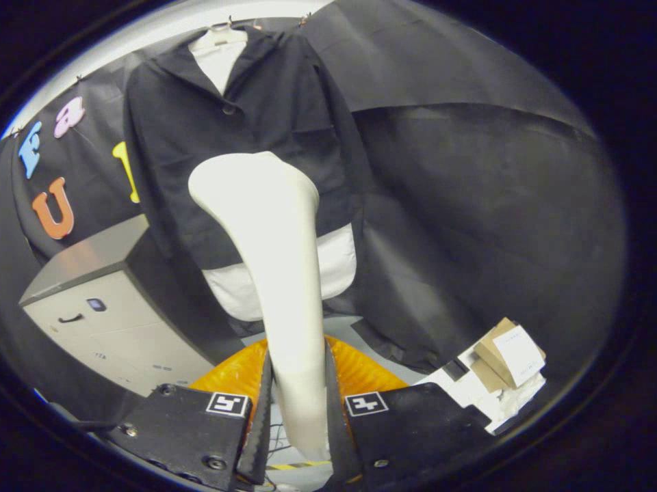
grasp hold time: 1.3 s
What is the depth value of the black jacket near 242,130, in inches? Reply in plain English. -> The black jacket near 242,130 sits about 12.2 inches away.
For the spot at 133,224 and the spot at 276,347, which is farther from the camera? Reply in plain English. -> Farther: the spot at 133,224
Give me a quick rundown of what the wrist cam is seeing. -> The gripper is holding a long off-white object with a wide, rounded end, in front of a dark jacket hung against black sheeting. Colourful letters are on the backdrop at left above a light-coloured cabinet. A small cardboard box sits on the right.
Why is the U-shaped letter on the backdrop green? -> It isn't green, the U is orange.
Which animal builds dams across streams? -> The beaver
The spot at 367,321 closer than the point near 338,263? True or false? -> False.
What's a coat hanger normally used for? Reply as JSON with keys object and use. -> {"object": "coat hanger", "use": "hanging up clothes"}
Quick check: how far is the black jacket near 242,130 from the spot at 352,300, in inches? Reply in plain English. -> That's roughly 49.5 inches.
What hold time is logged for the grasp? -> The logged grasp hold time is 1.3 s.
